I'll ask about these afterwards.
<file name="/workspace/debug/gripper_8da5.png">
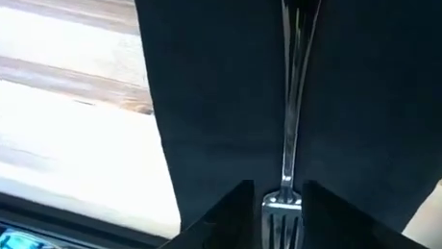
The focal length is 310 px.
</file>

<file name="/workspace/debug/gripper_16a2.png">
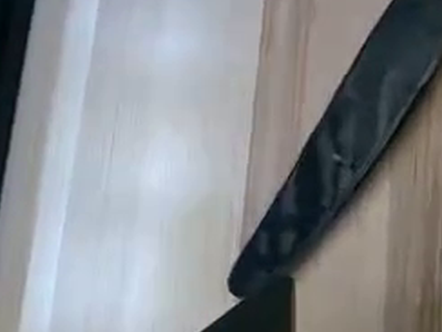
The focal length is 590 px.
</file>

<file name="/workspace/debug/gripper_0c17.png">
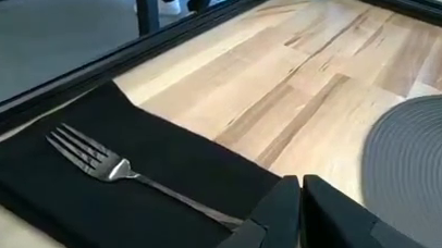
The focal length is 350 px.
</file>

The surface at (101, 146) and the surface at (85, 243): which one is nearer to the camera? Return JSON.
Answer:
{"estimate": "surface at (85, 243)"}
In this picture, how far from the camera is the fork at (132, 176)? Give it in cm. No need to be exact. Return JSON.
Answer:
{"estimate_cm": 27}
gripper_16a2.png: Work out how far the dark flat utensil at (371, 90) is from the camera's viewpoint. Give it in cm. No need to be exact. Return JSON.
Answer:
{"estimate_cm": 12}
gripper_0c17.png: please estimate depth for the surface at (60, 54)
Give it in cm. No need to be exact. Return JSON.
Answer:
{"estimate_cm": 198}
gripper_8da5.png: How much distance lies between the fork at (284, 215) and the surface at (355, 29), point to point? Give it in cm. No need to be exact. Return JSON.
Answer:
{"estimate_cm": 10}
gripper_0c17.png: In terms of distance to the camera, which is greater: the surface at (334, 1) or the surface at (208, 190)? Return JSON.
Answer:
{"estimate": "surface at (334, 1)"}
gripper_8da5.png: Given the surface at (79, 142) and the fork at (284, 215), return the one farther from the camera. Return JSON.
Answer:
{"estimate": "surface at (79, 142)"}
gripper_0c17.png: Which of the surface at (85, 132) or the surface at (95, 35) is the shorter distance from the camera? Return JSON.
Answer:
{"estimate": "surface at (85, 132)"}
